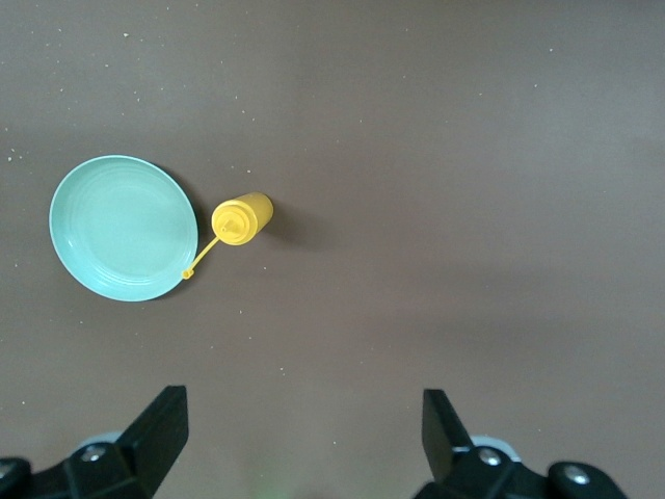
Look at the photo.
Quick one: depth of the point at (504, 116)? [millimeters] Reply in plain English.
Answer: From the lens, the point at (504, 116) is about 531 millimeters away.
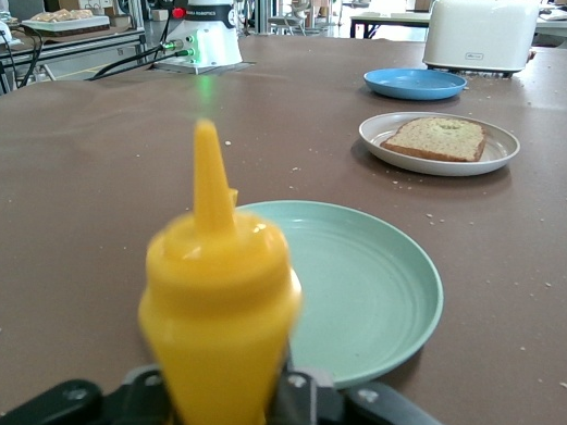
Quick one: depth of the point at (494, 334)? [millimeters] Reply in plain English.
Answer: From the lens, the point at (494, 334) is about 288 millimeters away.
